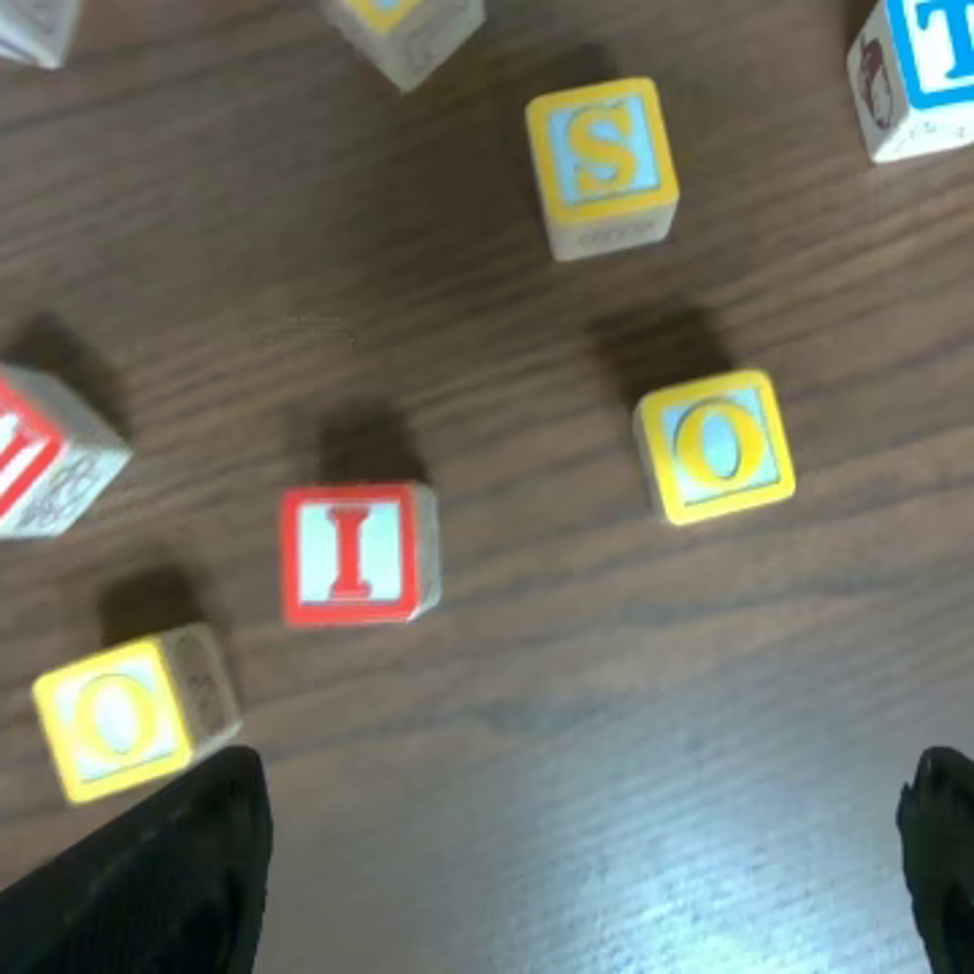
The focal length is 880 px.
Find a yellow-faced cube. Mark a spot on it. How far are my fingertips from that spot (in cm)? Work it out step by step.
Where the fingertips would meet: pixel (570, 799), depth ≈ 9.5 cm
Yellow-faced cube: pixel (593, 125), depth ≈ 19.8 cm
Forward = object depth − fingertip depth = 19.8 − 9.5 = 10.3 cm
Right of the fingertips ≈ 0.4 cm
Down from the fingertips ≈ -11.5 cm
Total distance = √(forward² + right² + down²) = √(10.3² + 0.4² + (-11.5)²) = 15.4 cm
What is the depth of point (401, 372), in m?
0.227
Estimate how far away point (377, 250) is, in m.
0.227
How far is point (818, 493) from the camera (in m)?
0.225
